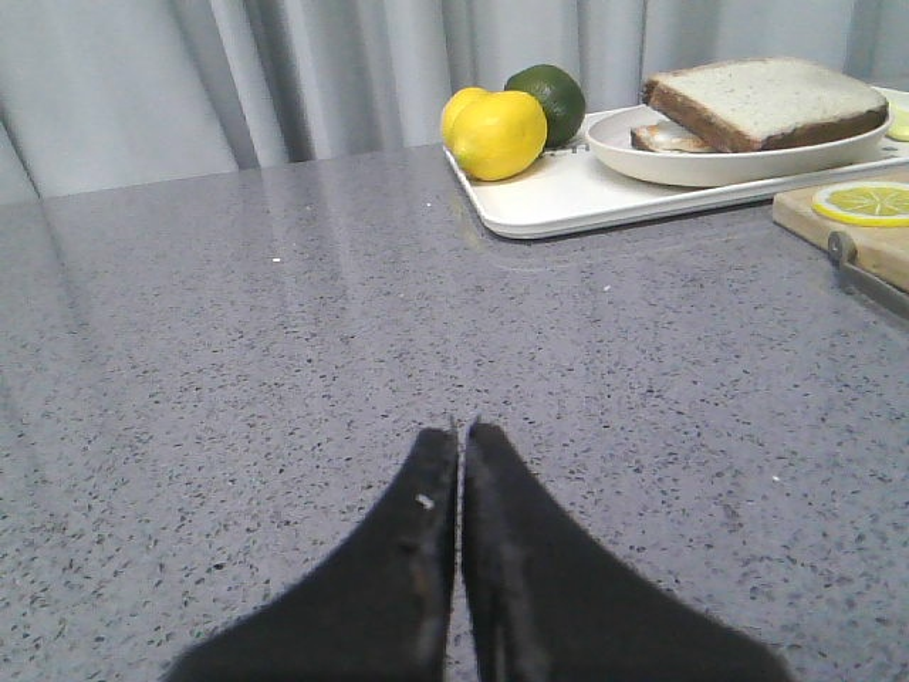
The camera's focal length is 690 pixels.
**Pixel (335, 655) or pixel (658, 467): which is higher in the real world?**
pixel (335, 655)

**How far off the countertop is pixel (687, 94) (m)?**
0.054

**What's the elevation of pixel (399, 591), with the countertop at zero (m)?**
0.096

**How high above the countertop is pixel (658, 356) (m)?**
0.000

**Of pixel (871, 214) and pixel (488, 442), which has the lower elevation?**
pixel (871, 214)

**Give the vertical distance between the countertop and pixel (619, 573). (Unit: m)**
0.092

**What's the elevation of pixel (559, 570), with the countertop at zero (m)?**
0.093

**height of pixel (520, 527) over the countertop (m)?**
0.091

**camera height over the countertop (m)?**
0.151

